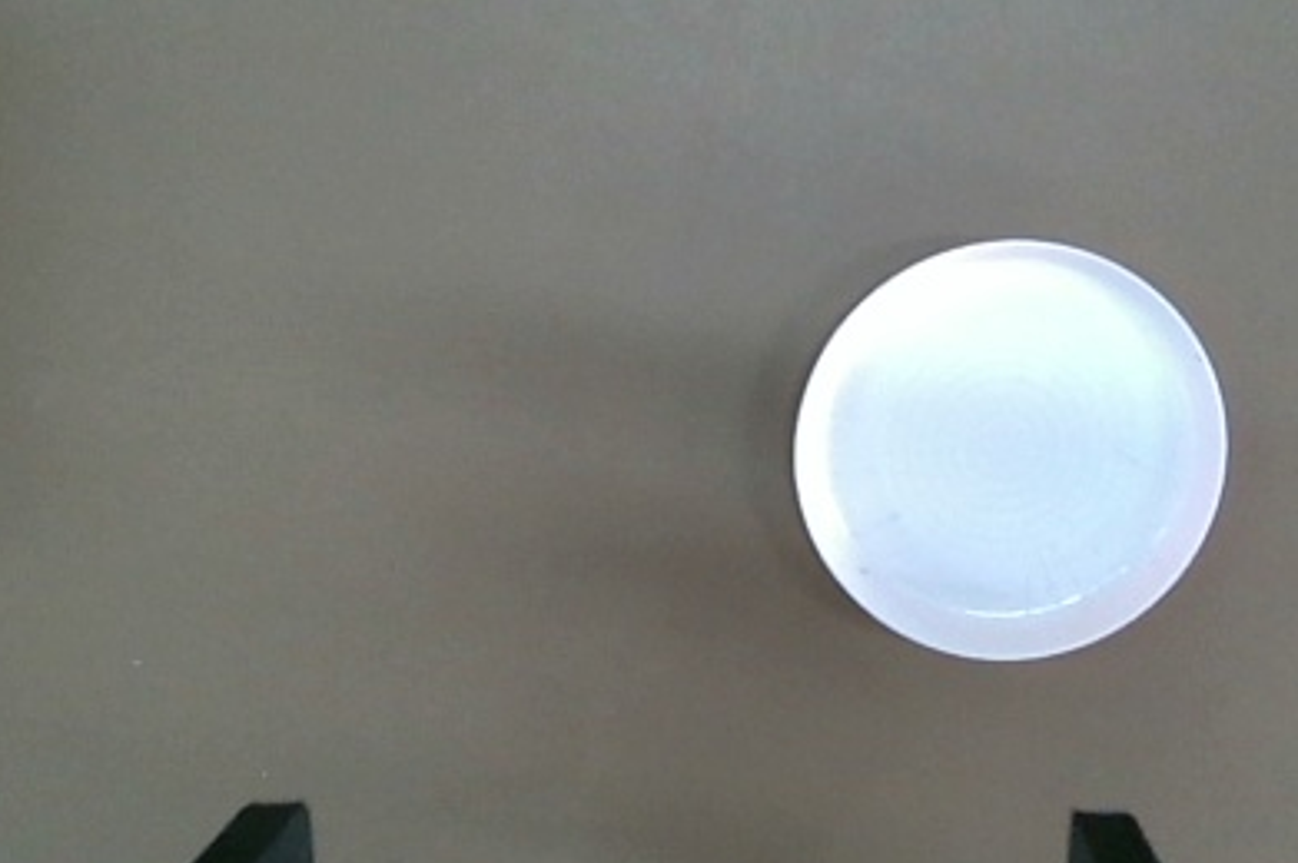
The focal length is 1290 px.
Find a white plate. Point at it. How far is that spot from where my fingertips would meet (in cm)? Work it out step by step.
Where the fingertips would meet: at (703, 841), depth ~ 16.4 cm
White plate: at (1014, 443), depth ~ 56.4 cm
Forward = object depth - fingertip depth = 56.4 - 16.4 = 40.0 cm
Right of the fingertips ~ 11.0 cm
Down from the fingertips ~ -2.9 cm
Straight-line distance = sqrt(forward**2 + right**2 + down**2) = sqrt(40.0**2 + 11.0**2 + (-2.9)**2) = 41.6 cm
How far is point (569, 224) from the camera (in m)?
0.554
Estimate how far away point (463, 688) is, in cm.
59.3
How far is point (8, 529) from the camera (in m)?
0.583
